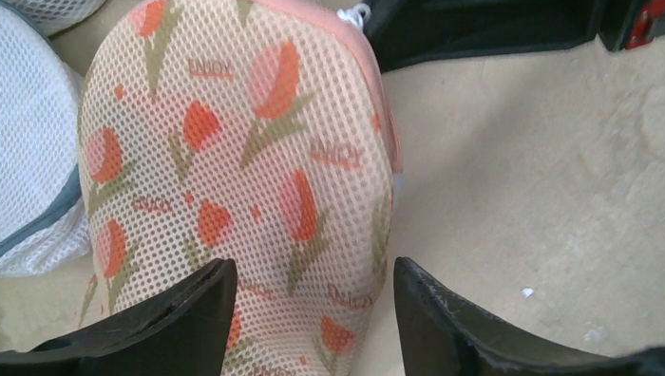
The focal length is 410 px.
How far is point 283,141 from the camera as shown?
0.480 feet

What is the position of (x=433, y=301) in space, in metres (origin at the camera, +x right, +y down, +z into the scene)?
(0.025, 0.028, 0.099)

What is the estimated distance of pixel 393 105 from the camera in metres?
0.261

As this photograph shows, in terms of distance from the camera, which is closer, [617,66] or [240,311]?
[240,311]

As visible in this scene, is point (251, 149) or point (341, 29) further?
point (251, 149)

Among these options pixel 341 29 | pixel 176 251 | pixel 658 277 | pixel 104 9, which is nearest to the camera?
pixel 341 29

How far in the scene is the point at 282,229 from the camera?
0.157 m

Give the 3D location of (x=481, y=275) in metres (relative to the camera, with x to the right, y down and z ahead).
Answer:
(0.091, 0.054, 0.247)

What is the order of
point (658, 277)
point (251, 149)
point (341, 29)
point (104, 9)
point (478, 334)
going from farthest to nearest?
point (104, 9) > point (658, 277) > point (251, 149) > point (341, 29) > point (478, 334)

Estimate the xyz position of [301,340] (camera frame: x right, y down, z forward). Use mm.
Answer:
(-13, 65, 173)

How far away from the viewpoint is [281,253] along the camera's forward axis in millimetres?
160

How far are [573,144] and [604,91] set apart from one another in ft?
0.124

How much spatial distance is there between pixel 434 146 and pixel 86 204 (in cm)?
19.6

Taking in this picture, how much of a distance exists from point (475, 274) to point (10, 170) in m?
0.293

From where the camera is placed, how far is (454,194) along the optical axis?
252mm

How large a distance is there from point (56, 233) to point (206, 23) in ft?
0.549

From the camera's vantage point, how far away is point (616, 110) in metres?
0.246

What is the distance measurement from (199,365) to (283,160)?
0.073m

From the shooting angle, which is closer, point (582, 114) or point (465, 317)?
point (465, 317)

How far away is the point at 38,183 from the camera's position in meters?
0.245

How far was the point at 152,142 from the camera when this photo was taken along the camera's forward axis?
0.176 metres

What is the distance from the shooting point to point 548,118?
250 mm

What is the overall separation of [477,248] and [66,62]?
0.306 metres
